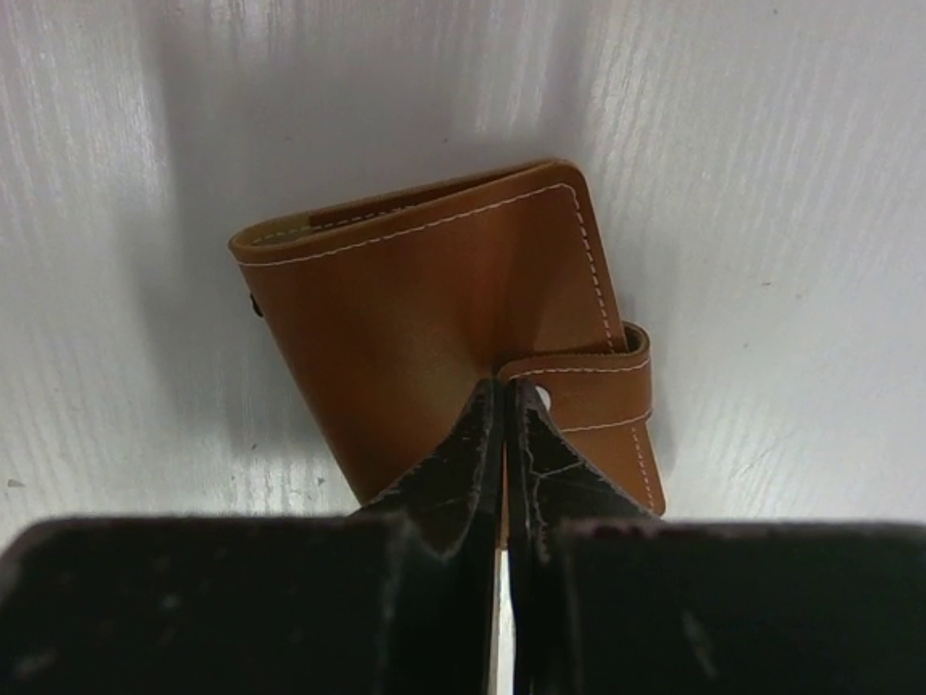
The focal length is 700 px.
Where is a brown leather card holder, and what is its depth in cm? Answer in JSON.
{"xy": [431, 287], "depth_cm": 14.4}
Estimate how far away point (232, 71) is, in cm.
13.5
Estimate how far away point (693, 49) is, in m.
0.136
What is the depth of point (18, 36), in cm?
13.1
